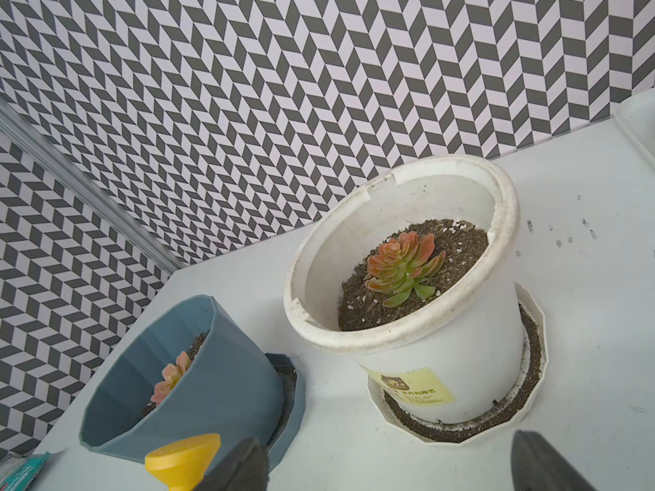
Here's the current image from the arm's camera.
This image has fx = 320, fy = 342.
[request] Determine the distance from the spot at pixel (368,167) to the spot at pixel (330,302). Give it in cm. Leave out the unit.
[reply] 33.7
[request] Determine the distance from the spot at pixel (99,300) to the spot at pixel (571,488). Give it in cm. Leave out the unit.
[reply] 90.2
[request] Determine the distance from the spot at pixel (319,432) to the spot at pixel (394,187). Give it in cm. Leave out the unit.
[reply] 22.8
